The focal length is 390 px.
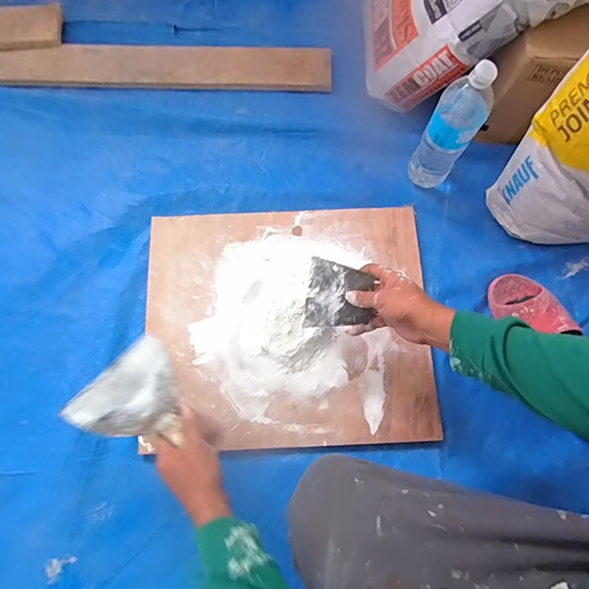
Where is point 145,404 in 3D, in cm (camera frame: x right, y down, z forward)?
(-20.0, 14.8, 51.9)

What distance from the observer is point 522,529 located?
34.9 centimetres

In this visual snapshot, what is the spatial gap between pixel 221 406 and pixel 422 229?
494 mm

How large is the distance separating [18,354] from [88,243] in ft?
0.755

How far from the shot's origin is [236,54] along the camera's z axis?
822 millimetres

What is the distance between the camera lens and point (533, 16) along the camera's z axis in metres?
0.586

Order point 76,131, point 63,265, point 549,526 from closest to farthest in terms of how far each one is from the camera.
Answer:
point 549,526 → point 63,265 → point 76,131

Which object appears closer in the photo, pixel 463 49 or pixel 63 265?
pixel 463 49

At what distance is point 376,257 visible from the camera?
717mm

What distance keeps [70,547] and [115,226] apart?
542 millimetres

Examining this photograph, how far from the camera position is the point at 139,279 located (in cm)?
72.7

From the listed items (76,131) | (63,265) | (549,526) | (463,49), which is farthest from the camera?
(76,131)

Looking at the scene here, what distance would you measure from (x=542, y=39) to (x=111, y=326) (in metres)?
0.850

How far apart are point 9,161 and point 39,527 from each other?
680 mm

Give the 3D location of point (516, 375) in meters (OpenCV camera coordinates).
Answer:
(0.232, 0.084, 0.405)

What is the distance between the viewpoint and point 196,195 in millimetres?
761

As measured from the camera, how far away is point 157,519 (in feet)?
2.066

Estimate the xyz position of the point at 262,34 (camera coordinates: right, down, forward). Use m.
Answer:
(-0.073, -0.597, 0.893)

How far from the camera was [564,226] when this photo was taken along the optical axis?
0.671 metres

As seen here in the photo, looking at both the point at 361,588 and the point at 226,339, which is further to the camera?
the point at 226,339

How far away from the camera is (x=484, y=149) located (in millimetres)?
789

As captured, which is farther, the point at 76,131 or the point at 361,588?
the point at 76,131

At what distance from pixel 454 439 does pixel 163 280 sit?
574mm
